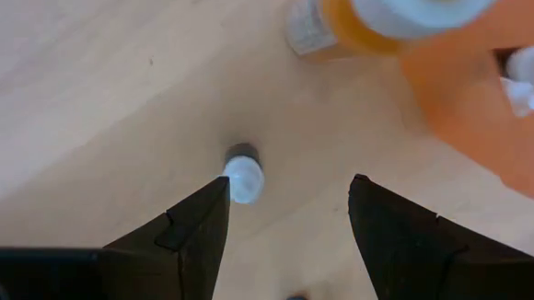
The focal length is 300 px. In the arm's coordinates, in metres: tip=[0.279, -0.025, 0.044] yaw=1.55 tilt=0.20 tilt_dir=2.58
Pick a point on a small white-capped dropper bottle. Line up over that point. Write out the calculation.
Small white-capped dropper bottle: at (243, 175)
Going straight down, the gripper lands at: (261, 156)
Error right in the picture ≈ -0.012 m
Error up in the picture ≈ -0.002 m
Picture right, in the arm's axes = (cos(yaw), sin(yaw)) = (cos(1.55), sin(1.55)) = (0.021, 1.000)
Picture up, in the arm's axes = (-sin(yaw), cos(yaw)) = (-1.000, 0.021)
Move = error right × picture right + error up × picture up = -0.012 × (0.021, 1.000) + (-0.002) × (-1.000, 0.021) = (0.002, -0.012) m
Target = tip + move = (0.279, -0.025) + (0.002, -0.012) = (0.281, -0.037) m
Length of the move = √(0.002² + (-0.012)²) = 0.012 m
Lined up to begin with (within 0.02 m)? 0.012 < 0.02, so yes
